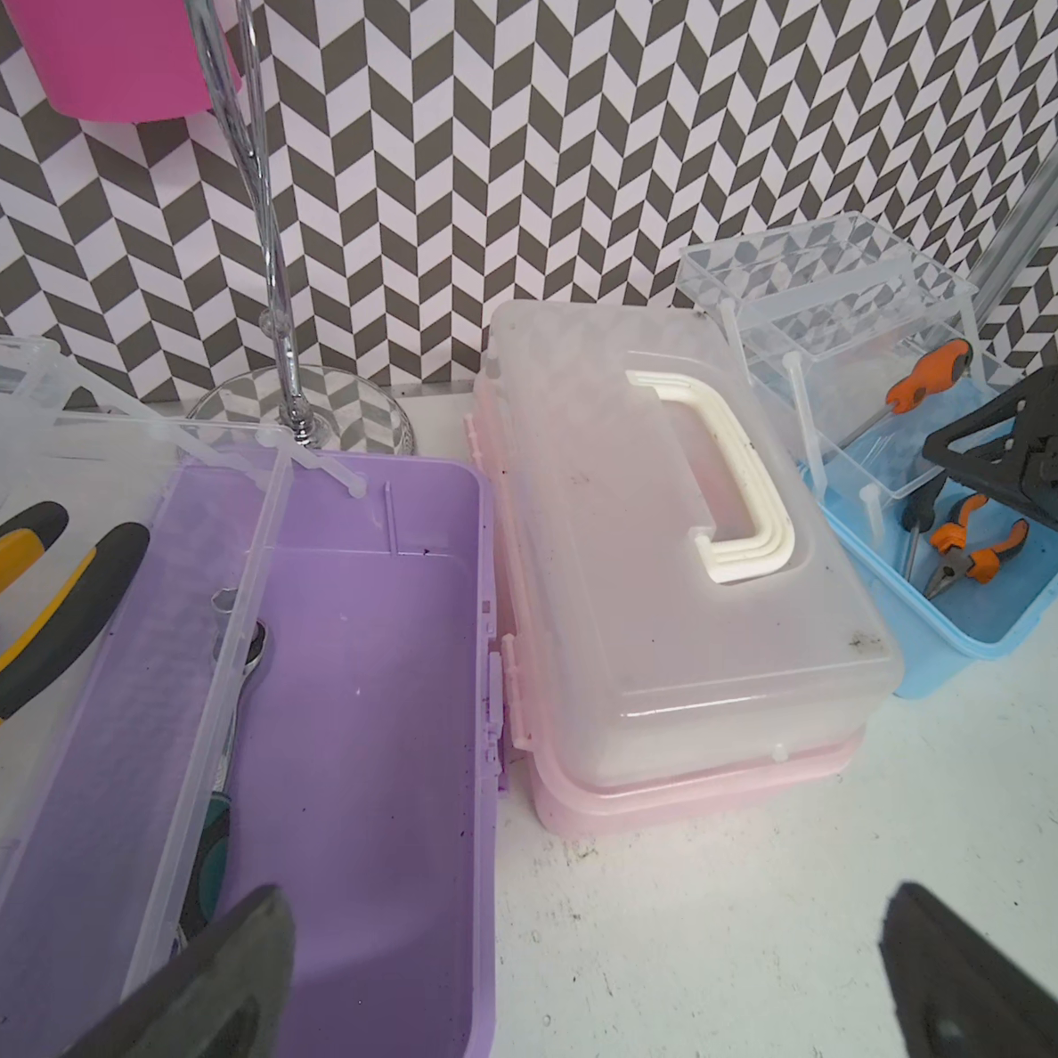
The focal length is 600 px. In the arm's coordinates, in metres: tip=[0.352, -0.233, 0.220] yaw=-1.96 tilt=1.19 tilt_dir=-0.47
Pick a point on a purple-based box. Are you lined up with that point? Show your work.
Purple-based box: at (360, 692)
Going straight down, the gripper lands at: (470, 994)
Error right in the picture ~ -0.062 m
Error up in the picture ~ 0.133 m
Picture right, in the arm's axes = (cos(yaw), sin(yaw)) = (cos(-1.96), sin(-1.96)) = (-0.379, -0.925)
Picture up, in the arm's axes = (-sin(yaw), cos(yaw)) = (0.925, -0.379)
Move = error right * picture right + error up * picture up = -0.062 * (-0.379, -0.925) + 0.133 * (0.925, -0.379) = (0.147, 0.007) m
Goal = tip + move = (0.352, -0.233) + (0.147, 0.007) = (0.499, -0.226) m
Length of the move = sqrt(0.147**2 + 0.007**2) = 0.147 m
Lined up (within 0.02 m)? 0.147 >= 0.02, so no
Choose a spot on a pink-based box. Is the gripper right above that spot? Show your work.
Pink-based box: at (673, 793)
Going straight down, the gripper lands at: (470, 994)
Error right in the picture ~ 0.087 m
Error up in the picture ~ 0.073 m
Picture right, in the arm's axes = (cos(yaw), sin(yaw)) = (cos(-1.96), sin(-1.96)) = (-0.379, -0.925)
Picture up, in the arm's axes = (-sin(yaw), cos(yaw)) = (0.925, -0.379)
Move = error right * picture right + error up * picture up = 0.087 * (-0.379, -0.925) + 0.073 * (0.925, -0.379) = (0.035, -0.108) m
Goal = tip + move = (0.352, -0.233) + (0.035, -0.108) = (0.387, -0.341) m
Length of the move = sqrt(0.035**2 + (-0.108)**2) = 0.114 m
Lined up (within 0.02 m)? 0.114 >= 0.02, so no
